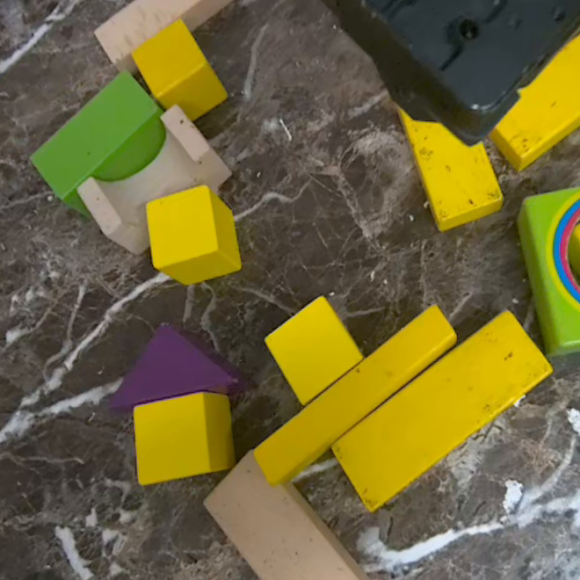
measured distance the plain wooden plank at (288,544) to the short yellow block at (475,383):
3.7 in.
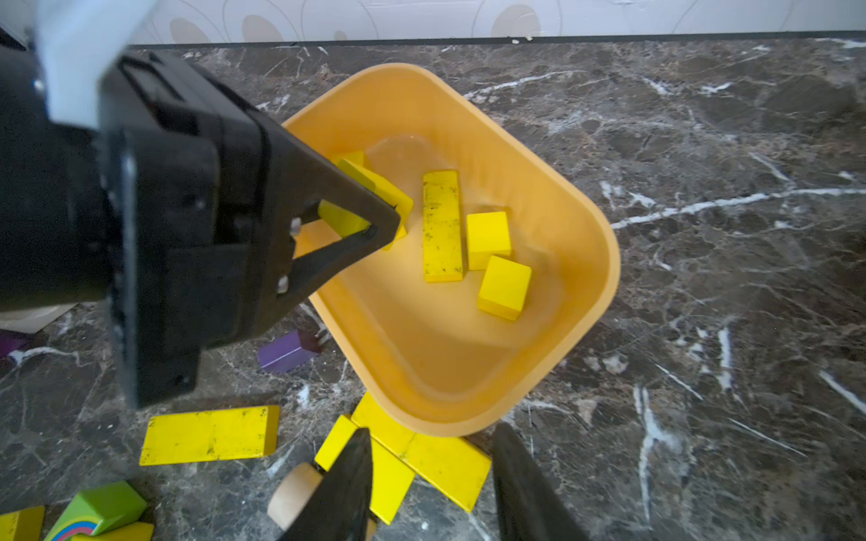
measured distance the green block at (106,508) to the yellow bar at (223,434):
2.9 in.
